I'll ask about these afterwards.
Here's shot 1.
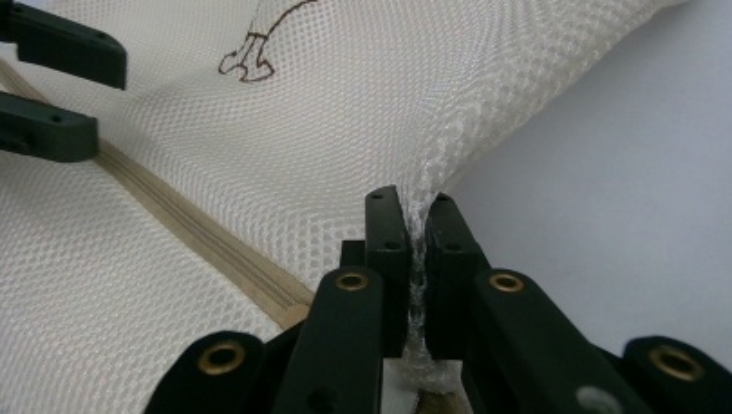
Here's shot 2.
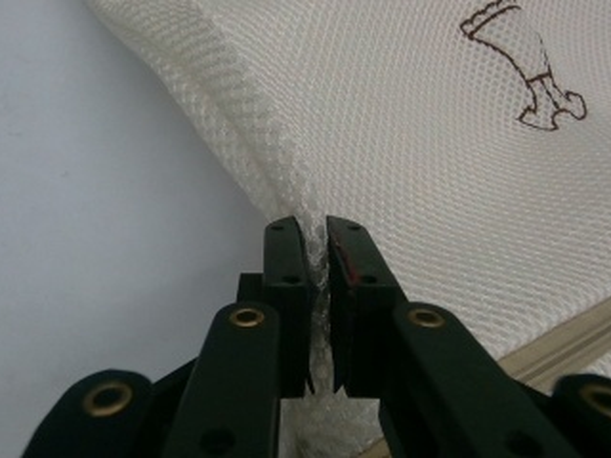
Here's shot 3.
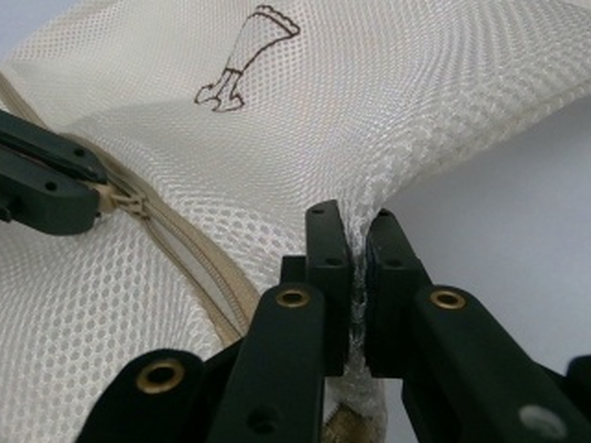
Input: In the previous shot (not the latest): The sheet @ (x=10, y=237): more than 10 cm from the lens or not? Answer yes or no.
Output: Yes
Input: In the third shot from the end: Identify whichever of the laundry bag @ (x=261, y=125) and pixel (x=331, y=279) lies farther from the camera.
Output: The laundry bag @ (x=261, y=125)
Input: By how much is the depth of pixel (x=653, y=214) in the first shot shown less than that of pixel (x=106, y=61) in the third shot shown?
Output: 15 cm
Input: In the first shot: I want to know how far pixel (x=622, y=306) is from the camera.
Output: 13 cm
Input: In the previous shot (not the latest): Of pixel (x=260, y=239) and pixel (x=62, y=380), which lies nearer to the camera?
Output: Pixel (x=62, y=380)
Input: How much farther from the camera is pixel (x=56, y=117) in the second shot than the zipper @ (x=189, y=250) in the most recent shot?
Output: 3 cm
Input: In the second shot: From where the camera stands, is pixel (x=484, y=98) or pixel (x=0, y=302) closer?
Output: Pixel (x=0, y=302)
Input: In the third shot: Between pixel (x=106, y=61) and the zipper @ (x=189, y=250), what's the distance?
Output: 22 cm
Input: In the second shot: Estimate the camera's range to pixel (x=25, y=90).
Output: 18 cm
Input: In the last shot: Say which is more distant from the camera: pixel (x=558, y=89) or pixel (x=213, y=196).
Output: Pixel (x=213, y=196)
